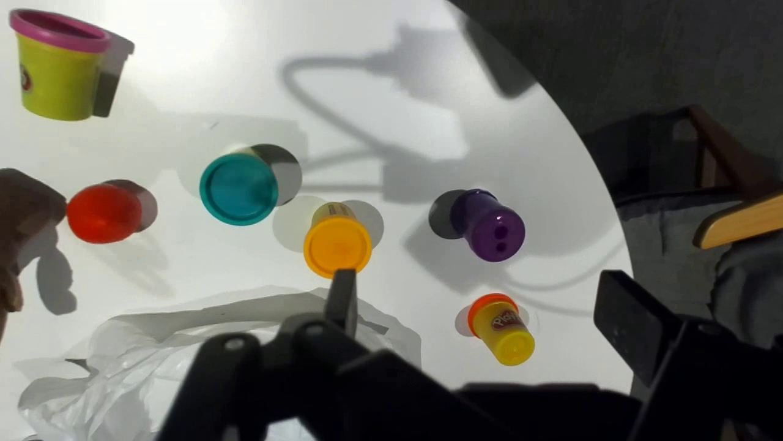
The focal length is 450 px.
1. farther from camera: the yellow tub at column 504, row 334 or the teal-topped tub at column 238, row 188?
The yellow tub
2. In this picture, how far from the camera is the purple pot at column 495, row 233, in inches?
Approx. 14.0in
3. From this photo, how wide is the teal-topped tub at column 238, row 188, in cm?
Approx. 5.1cm
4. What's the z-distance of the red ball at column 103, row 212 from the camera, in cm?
Approx. 30.5cm
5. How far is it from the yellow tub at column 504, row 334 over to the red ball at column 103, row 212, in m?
Approx. 0.326m
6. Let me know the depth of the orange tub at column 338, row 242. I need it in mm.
Approx. 335mm
